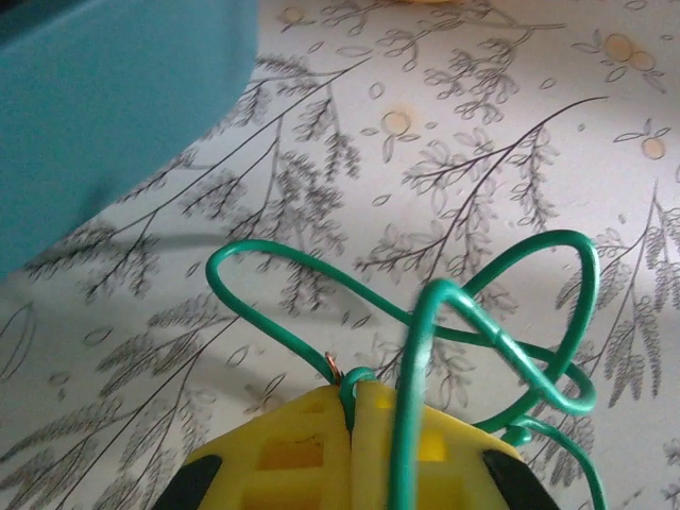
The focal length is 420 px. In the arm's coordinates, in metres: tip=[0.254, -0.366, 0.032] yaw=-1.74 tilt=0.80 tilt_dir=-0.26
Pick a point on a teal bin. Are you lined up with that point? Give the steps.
Teal bin: at (112, 84)
Going straight down, the gripper lands at: (346, 406)
Gap right in the picture ≈ -0.047 m
Gap up in the picture ≈ 0.058 m
Picture right, in the arm's axes = (cos(yaw), sin(yaw)) = (cos(-1.74), sin(-1.74)) = (-0.168, -0.986)
Picture up, in the arm's axes = (-sin(yaw), cos(yaw)) = (0.986, -0.168)
Move = gap right · picture right + gap up · picture up = -0.047 · (-0.168, -0.986) + 0.058 · (0.986, -0.168) = (0.065, 0.037) m
Target = tip + move = (0.254, -0.366) + (0.065, 0.037) = (0.319, -0.329) m
Distance to move = √(0.065² + 0.037²) = 0.075 m
Lined up (within 0.02 m)? 0.075 ≥ 0.02, so no
